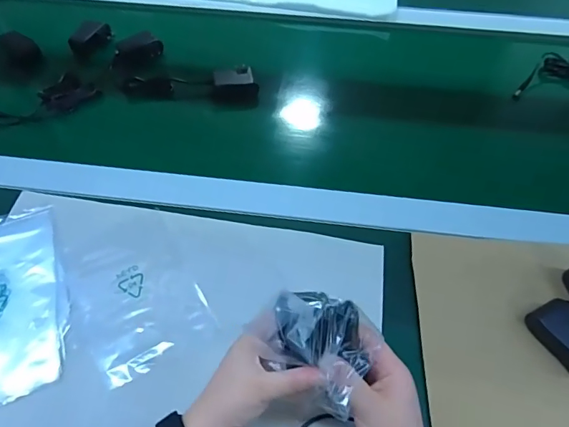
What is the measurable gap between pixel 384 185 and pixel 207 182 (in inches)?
14.32

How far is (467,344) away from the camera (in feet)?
1.580

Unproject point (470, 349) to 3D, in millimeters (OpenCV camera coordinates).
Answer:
(199, 146, 479)

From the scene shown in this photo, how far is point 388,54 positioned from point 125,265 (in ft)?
1.989

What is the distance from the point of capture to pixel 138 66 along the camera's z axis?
718 millimetres

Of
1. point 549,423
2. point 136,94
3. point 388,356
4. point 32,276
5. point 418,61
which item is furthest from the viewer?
point 418,61

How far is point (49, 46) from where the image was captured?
0.958 m

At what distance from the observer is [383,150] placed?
83.9cm

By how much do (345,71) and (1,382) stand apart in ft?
2.416

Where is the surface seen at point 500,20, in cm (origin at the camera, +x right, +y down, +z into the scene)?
(37.5, -33.6, 77.9)

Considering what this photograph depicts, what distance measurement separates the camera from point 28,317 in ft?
1.527

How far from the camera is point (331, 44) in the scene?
847 mm

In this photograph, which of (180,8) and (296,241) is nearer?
(296,241)

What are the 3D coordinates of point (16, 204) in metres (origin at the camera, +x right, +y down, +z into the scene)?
(-0.348, -0.012, 0.551)

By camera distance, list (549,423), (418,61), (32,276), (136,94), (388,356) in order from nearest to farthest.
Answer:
(388,356), (549,423), (32,276), (136,94), (418,61)

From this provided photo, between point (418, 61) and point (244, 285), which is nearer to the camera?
point (244, 285)

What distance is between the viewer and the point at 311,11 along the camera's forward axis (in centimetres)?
82.5

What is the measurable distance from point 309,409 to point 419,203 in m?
0.366

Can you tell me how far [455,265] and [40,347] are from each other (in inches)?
18.59

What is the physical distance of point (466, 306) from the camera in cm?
50.1

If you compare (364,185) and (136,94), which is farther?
(364,185)

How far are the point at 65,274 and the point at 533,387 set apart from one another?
520 millimetres

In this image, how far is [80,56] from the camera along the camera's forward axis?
29.31 inches
